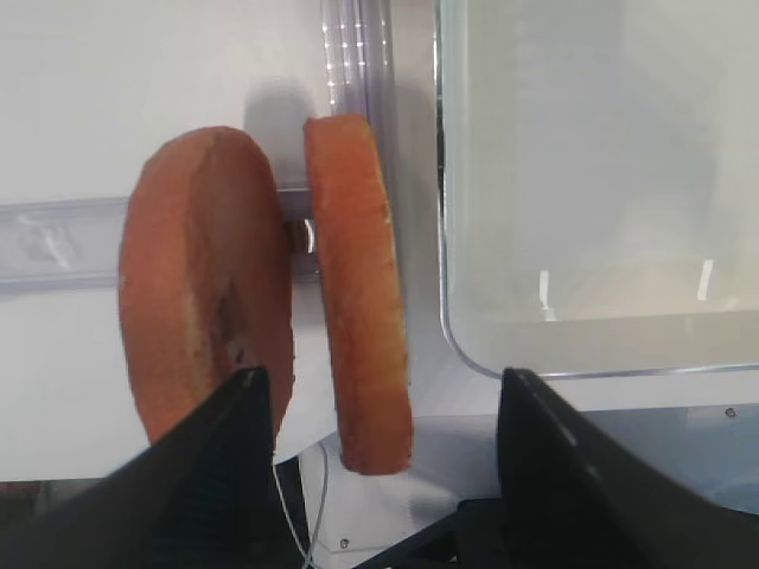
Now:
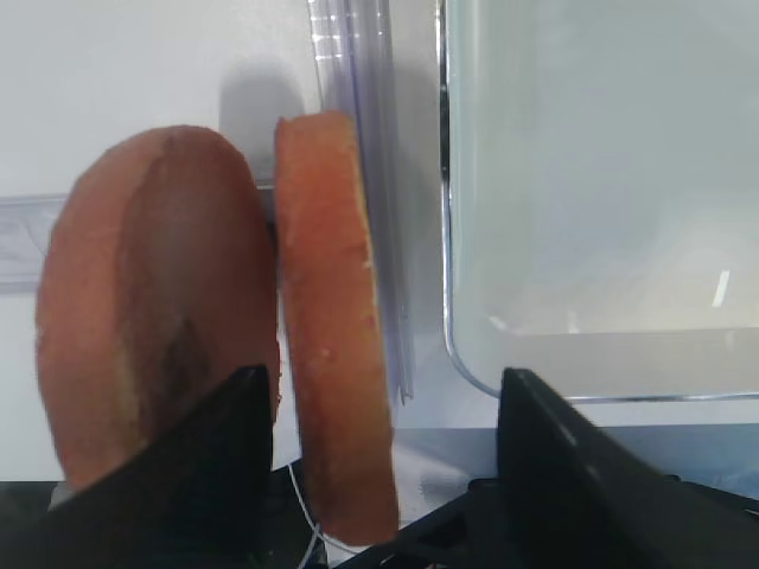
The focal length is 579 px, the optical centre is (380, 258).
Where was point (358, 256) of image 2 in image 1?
[380, 215]
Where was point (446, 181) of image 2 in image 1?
[440, 184]
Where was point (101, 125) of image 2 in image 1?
[139, 136]
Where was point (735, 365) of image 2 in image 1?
[695, 345]
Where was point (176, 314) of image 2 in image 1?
[224, 274]
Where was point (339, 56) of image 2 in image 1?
[349, 80]
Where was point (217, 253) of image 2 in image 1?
[251, 233]
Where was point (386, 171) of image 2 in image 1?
[387, 176]
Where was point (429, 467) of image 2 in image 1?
[417, 489]
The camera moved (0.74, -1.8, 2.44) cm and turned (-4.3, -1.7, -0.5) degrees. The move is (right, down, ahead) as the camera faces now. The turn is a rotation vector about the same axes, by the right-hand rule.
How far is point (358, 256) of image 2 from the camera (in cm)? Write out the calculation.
Same point in image 1: (380, 215)
Lens distortion: small
With the camera's turn undone = (380, 215) rotated by (4.3, 1.7, 0.5) degrees = (398, 171)
Parallax in y = 171 - 256 = -85 px
Pixels from centre = 171 - 258 = -87 px
Depth = (focal length × move down - pixels from centre × move ahead) / parallax = (579 × (-1.8) - (-87) × 2.44) / (-85) = (-1042.2 - (-212.28)) / (-85) = -829.92 / (-85) = 9.8 cm
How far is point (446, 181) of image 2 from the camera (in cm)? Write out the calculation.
Same point in image 1: (440, 184)
Lens distortion: small
With the camera's turn undone = (440, 184) rotated by (4.3, 1.7, 0.5) degrees = (459, 140)
Parallax in y = 140 - 181 = -41 px
Pixels from centre = 140 - 258 = -118 px
Depth = (focal length × move down - pixels from centre × move ahead) / parallax = (579 × (-1.8) - (-118) × 2.44) / (-41) = (-1042.2 - (-287.92)) / (-41) = -754.28 / (-41) = 18.4 cm
